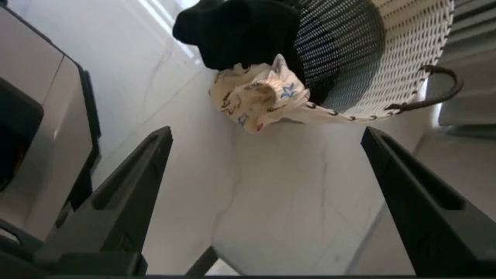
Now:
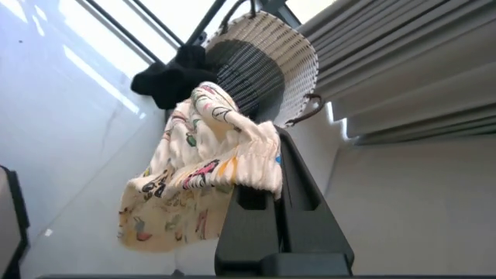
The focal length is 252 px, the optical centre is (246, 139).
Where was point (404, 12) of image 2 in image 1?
out of view
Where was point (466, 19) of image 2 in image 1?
out of view
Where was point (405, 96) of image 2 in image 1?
out of view
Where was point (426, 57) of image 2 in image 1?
out of view
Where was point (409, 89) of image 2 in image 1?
out of view
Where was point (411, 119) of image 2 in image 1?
out of view
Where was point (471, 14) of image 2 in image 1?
out of view
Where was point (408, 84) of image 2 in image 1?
out of view
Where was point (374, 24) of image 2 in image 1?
out of view
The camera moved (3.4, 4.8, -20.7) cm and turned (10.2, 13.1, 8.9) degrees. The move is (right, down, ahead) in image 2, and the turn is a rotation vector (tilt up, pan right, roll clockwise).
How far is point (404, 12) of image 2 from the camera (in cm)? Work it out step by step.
In image 1: out of view, so can't triangulate
Estimated depth ≈ 126.3 cm
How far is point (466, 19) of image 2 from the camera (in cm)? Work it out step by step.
In image 1: out of view, so can't triangulate
Estimated depth ≈ 125.0 cm
